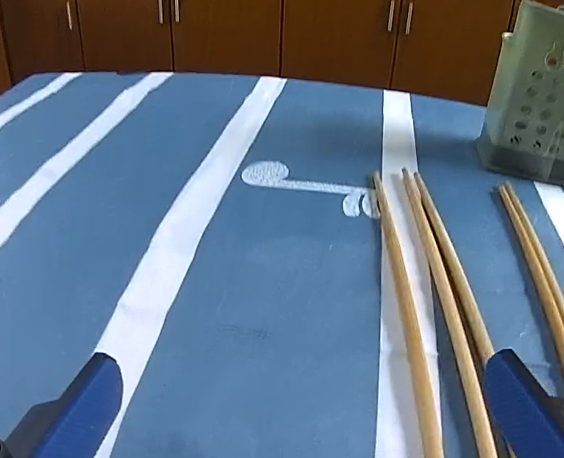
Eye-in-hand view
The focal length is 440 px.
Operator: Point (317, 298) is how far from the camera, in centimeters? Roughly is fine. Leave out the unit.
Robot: 22
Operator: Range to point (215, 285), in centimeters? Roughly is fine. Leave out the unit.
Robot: 23
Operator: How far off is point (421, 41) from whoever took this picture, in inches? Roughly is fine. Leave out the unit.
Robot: 51
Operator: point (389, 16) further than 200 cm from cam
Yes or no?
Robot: No.
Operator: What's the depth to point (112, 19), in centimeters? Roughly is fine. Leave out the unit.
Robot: 136
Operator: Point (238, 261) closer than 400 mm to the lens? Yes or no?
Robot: Yes.
